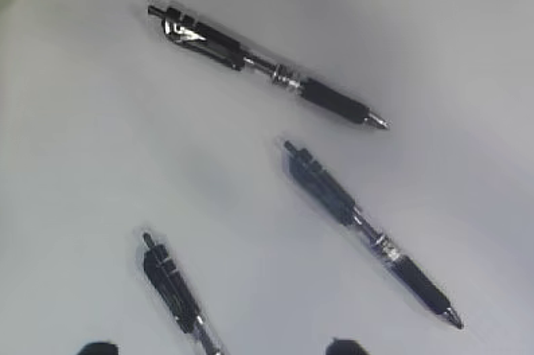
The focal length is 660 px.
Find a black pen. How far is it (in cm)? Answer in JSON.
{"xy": [307, 170], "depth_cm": 36.6}
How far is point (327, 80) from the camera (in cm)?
37.3
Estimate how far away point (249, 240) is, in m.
0.366
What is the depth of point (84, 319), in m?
0.352
